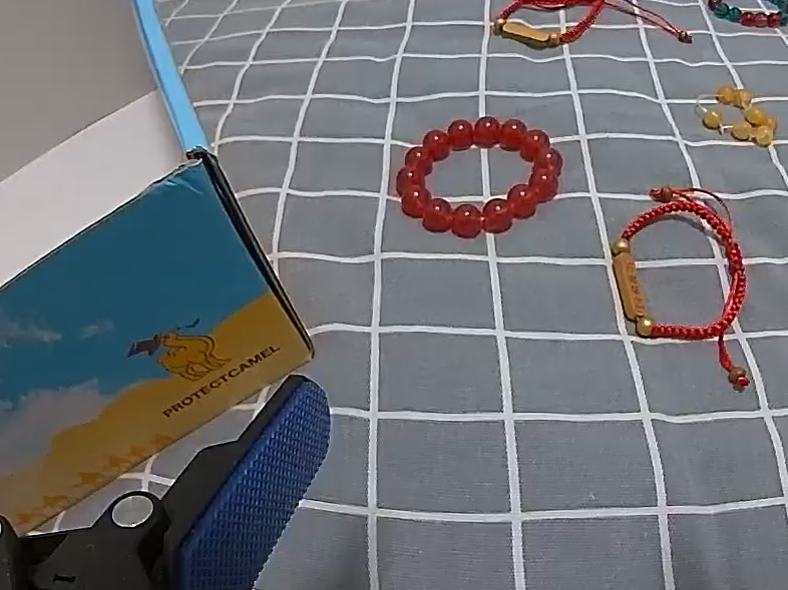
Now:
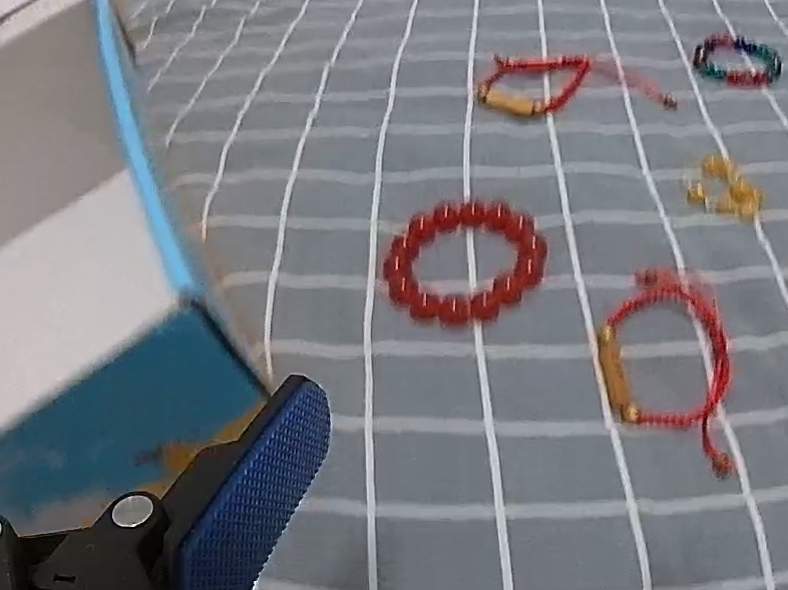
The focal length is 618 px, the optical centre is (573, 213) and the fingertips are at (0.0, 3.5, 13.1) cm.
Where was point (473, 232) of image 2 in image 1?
[488, 149]
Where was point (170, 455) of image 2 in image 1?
[169, 345]
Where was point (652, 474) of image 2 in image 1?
[666, 385]
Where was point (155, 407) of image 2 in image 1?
[161, 289]
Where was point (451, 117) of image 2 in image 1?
[467, 46]
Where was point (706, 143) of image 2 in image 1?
[721, 75]
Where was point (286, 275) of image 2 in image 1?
[297, 190]
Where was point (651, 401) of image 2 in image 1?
[665, 313]
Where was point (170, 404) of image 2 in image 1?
[177, 281]
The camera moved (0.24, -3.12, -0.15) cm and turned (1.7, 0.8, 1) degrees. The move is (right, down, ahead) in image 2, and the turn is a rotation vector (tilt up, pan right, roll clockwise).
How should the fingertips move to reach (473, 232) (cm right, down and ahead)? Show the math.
In image 1: (488, 149)
Lens distortion: small
With the camera's turn undone = (488, 149) rotated by (-1.7, -0.8, -1) degrees = (478, 169)
Disparity in y = 169 − 232 = -63 px
Pixels from centre = 169 − 213 = -44 px
Depth = (focal length × move down − pixels from centre × move ahead) / disparity = (618 × (-3.12) − (-44) × (-0.15)) / (-63) = (-1928.16 − 6.6) / (-63) = -1934.76 / (-63) = 30.7 cm
Right of the camera = (x − centre x) × depth / focal length = (473 − 573) × 30.7 / 618 = -5.0 cm
Down from the camera = (y − centre y) × depth / focal length = (232 − 213) × 30.7 / 618 = 0.9 cm
Offset = (right, down, depth) − fingertips = (-5.0, 0.9, 30.7) − (0.0, 3.5, 13.1) = (-5.0, -2.6, 17.6) cm
Would closing now pinch that exact spot? no
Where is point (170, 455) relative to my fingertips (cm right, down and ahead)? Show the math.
In image 1: (169, 345)
Lens distortion: too large to triangulate
Depth by eye ≈ 16.3 cm
Right of the camera ≈ -13.5 cm
Down from the camera ≈ 8.1 cm
Offset = (right, down, depth) − fingertips = (-13.5, 8.1, 16.3) − (0.0, 3.5, 13.1) = (-13.5, 4.6, 3.2) cm
Would closing now pinch that exact spot? no
